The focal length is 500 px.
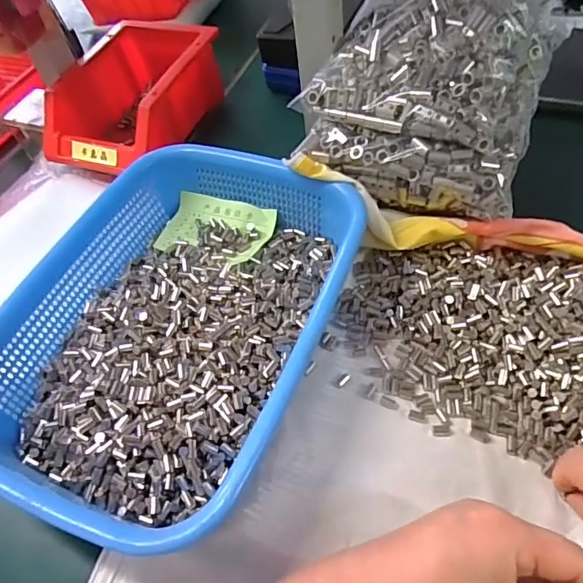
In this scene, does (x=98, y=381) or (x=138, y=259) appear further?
(x=138, y=259)

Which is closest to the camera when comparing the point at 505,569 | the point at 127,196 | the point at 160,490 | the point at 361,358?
the point at 505,569

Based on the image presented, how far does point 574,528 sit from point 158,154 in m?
0.388

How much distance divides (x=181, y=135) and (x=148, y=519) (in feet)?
1.206

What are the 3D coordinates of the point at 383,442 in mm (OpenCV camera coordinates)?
(61, 100, 332)

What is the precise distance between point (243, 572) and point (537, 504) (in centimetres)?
18.0

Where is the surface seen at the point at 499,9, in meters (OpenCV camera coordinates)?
(0.156, -0.211, 0.375)

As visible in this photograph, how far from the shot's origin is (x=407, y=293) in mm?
384

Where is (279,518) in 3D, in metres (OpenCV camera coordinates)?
(-0.007, 0.140, 0.308)

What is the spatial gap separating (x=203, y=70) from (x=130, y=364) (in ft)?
1.077

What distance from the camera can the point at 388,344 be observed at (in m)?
0.374

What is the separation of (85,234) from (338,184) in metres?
0.199

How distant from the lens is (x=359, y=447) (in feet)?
1.085

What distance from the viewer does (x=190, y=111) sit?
0.519 meters

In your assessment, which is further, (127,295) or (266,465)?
(127,295)

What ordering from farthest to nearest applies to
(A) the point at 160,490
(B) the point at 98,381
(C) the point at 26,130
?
1. (C) the point at 26,130
2. (B) the point at 98,381
3. (A) the point at 160,490

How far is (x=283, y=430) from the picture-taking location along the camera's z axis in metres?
0.342

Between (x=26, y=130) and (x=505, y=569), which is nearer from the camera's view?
(x=505, y=569)

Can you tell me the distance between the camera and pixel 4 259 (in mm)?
444

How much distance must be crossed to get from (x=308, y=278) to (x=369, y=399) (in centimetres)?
10.2

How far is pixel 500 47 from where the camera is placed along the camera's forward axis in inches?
14.19

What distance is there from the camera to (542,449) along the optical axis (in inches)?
12.53

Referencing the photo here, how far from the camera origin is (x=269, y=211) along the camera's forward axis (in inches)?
17.07
